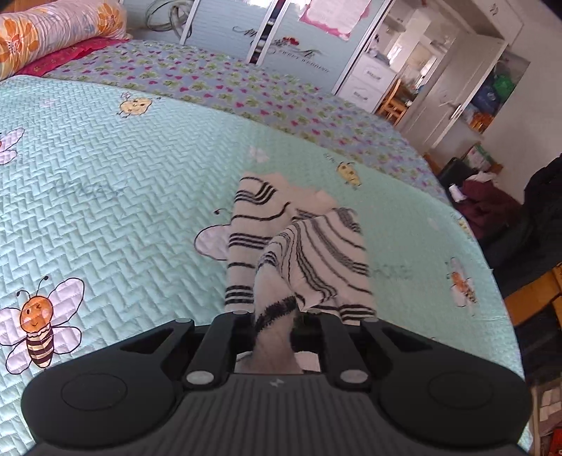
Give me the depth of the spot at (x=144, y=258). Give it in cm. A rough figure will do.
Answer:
about 31 centimetres
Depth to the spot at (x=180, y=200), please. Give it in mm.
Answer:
about 392 millimetres
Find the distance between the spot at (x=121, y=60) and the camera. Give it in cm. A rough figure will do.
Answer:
about 68 centimetres
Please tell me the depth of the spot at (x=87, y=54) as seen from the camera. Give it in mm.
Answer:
about 649 millimetres
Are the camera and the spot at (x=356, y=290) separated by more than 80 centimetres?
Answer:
no
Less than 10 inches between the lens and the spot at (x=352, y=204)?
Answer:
no
